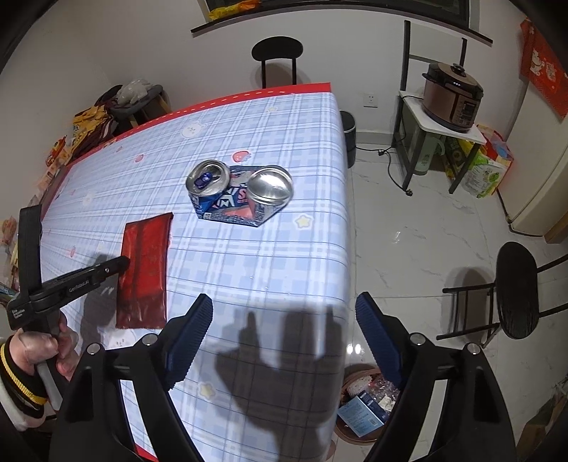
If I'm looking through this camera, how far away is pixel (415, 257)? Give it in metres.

approximately 0.880 m

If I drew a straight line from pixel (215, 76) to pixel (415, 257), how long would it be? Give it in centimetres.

approximately 141.5 cm

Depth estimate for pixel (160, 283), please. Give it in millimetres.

approximately 214 mm

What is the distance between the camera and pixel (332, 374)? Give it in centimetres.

approximately 15.0 cm

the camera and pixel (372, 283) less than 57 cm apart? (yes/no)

no

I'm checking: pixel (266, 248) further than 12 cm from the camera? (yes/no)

yes

